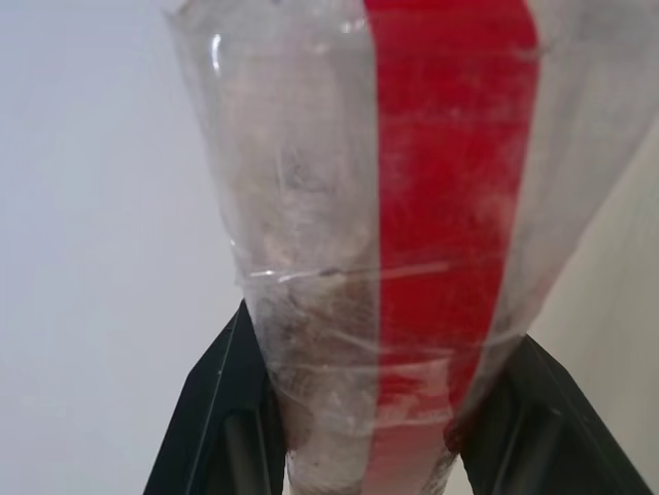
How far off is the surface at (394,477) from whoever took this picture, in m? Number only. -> 0.072
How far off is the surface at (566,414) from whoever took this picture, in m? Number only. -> 0.063
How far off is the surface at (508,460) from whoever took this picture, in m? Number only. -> 0.066
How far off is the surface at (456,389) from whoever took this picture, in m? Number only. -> 0.065
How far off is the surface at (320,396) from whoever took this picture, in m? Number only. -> 0.064
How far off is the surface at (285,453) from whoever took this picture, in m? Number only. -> 0.074
